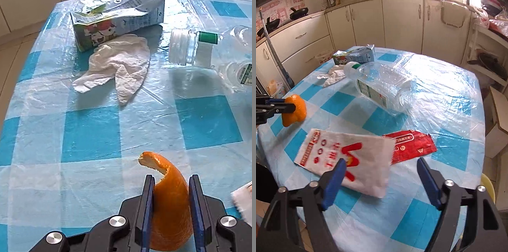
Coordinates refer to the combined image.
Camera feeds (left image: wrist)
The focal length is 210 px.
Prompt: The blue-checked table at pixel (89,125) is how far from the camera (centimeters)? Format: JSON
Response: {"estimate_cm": 19.7}

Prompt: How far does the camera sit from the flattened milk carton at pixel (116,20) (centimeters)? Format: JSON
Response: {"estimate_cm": 23.2}

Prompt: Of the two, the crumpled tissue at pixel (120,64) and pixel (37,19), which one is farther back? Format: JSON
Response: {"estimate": "pixel (37,19)"}

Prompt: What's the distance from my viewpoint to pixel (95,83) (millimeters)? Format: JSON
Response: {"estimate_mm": 210}

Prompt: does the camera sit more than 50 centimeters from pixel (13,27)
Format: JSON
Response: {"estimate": true}

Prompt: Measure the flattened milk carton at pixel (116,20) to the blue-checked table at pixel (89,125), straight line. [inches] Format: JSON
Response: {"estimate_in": 5.2}

